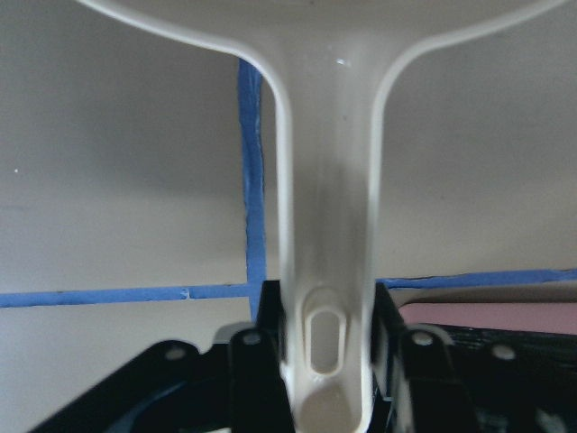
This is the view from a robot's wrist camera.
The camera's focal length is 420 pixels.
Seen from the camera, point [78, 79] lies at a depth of 7 inches.
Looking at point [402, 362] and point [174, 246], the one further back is point [174, 246].
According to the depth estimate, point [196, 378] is 4 inches from the camera.
